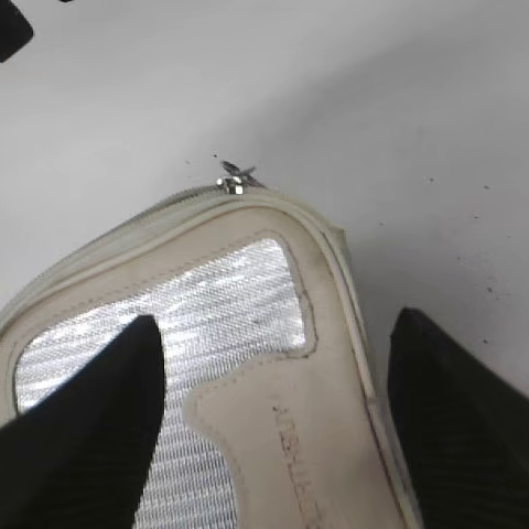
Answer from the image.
Measured left/right from the fingertips, the bag seen at (x=240, y=443) sits 1.1 centimetres to the left.
In the gripper's forward direction, the gap from the tips to the bag seen at (x=240, y=443) measures 2.7 centimetres.
